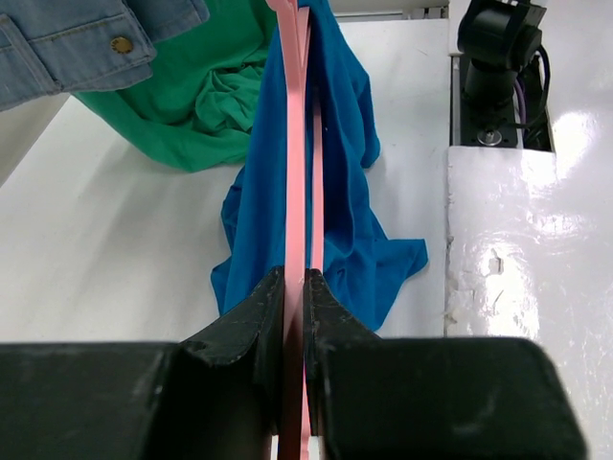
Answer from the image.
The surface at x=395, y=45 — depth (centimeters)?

64.5 centimetres.

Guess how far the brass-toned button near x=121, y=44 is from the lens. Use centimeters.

31.0 centimetres.

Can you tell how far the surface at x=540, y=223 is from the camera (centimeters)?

42.9 centimetres.

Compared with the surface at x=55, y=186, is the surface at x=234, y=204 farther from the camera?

No.

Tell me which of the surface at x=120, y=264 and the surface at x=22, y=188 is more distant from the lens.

The surface at x=22, y=188.

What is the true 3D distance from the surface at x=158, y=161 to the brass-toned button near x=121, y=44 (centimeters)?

25.3 centimetres.

